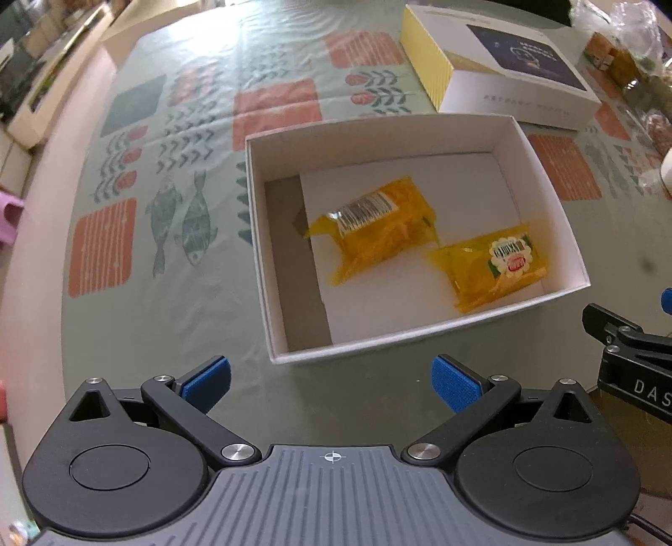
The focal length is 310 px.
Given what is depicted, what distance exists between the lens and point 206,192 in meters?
0.288

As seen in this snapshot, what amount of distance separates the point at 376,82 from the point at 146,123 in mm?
303

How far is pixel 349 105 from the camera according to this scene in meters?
0.316

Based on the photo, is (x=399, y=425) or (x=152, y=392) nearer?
(x=152, y=392)

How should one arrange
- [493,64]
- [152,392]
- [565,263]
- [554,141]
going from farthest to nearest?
[554,141], [493,64], [565,263], [152,392]

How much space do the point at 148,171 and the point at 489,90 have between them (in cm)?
39.6

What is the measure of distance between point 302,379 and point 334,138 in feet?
0.650

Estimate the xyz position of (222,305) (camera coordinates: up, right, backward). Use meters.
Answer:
(-0.015, -0.094, -0.257)

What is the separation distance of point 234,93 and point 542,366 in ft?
1.501

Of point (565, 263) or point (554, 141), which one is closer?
point (565, 263)

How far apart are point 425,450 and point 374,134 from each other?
250 millimetres

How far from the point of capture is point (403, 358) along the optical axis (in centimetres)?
24.3

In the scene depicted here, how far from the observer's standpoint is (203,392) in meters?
0.107

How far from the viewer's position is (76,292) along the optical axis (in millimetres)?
261

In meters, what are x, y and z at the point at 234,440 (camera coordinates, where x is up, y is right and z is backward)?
(-0.036, -0.023, -0.065)

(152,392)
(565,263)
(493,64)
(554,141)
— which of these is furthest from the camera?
(554,141)

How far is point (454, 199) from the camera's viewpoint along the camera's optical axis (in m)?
0.271

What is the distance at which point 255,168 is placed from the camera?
24.3 cm

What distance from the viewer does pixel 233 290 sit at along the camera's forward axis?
0.260 meters

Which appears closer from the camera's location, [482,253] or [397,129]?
[482,253]

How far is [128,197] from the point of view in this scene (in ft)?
0.951

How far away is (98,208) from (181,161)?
0.394 ft

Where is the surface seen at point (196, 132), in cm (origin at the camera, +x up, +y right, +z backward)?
(18.2, -15.9, -31.0)
